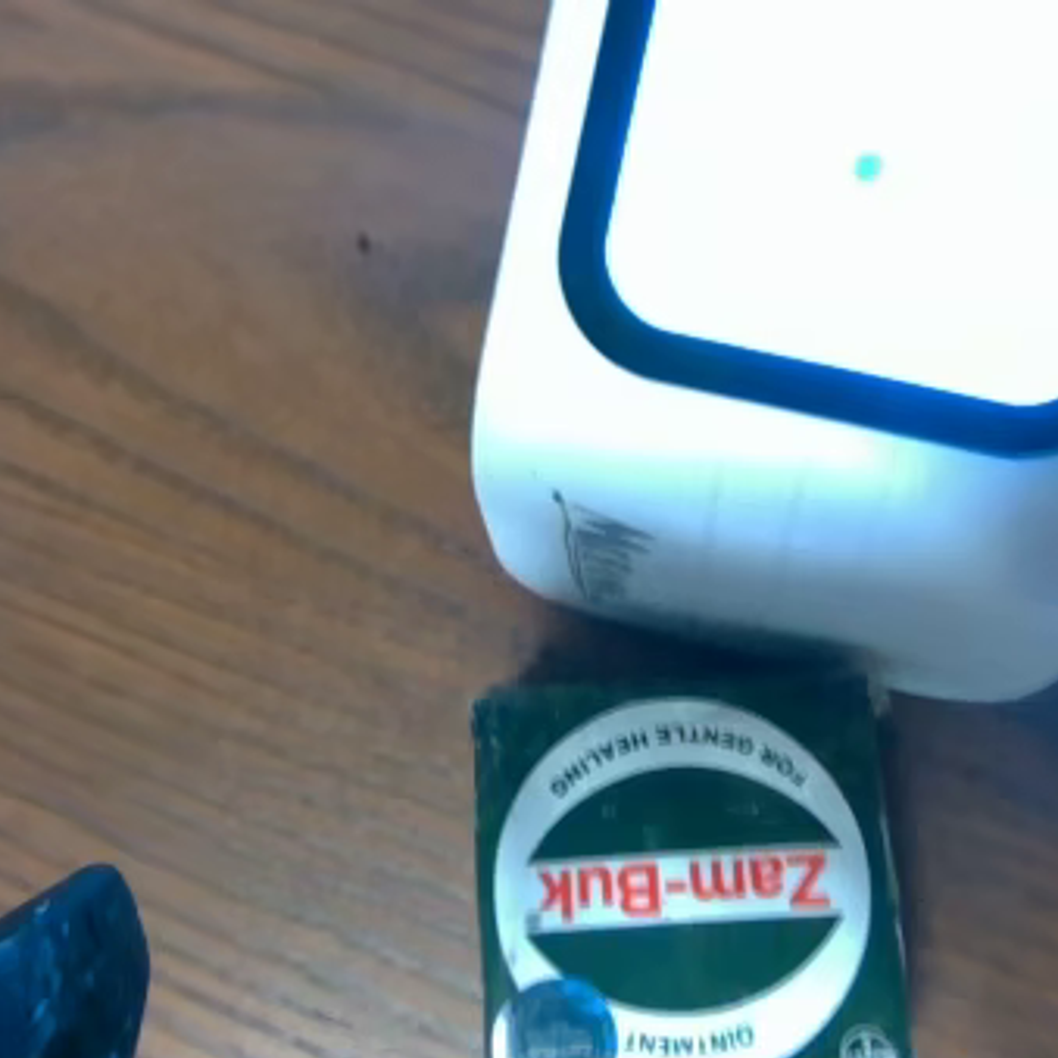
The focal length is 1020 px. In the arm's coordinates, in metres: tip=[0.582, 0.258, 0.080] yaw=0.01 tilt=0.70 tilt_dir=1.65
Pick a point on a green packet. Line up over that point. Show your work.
Green packet: pixel (691, 937)
Spot straight below the gripper: (630, 899)
Error right in the picture ≈ 0.009 m
Error up in the picture ≈ -0.005 m
Picture right, in the arm's axes = (cos(yaw), sin(yaw)) = (cos(0.01), sin(0.01)) = (1.000, 0.010)
Picture up, in the arm's axes = (-sin(yaw), cos(yaw)) = (-0.010, 1.000)
Move = error right × picture right + error up × picture up = 0.009 × (1.000, 0.010) + (-0.005) × (-0.010, 1.000) = (0.009, -0.005) m
Goal = tip + move = (0.582, 0.258) + (0.009, -0.005) = (0.591, 0.253) m
Distance to move = √(0.009² + (-0.005)²) = 0.010 m
Lined up before moving (within 0.02 m)? 0.010 < 0.02, so yes
